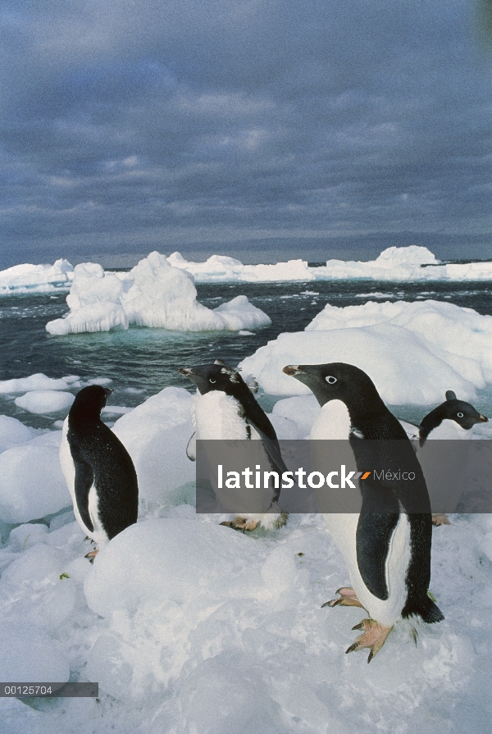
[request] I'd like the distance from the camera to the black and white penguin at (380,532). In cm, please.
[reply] 129.5 cm
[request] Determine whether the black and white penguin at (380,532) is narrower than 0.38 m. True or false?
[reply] True
